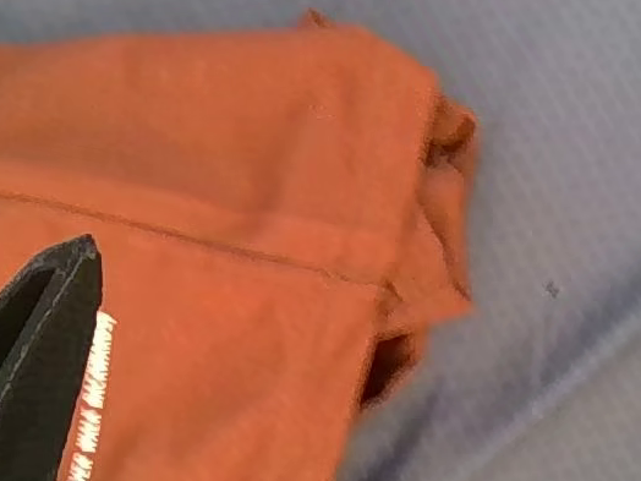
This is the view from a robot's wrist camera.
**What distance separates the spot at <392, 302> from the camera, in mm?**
Approximately 261 mm.

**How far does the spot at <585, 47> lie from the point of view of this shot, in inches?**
Approximately 11.7 in.

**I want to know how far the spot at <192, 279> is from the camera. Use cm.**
Approximately 25.5 cm.

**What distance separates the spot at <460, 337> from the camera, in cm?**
Approximately 29.9 cm.

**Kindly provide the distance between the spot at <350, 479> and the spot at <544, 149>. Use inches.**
Approximately 5.8 in.

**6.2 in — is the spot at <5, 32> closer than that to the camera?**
No.

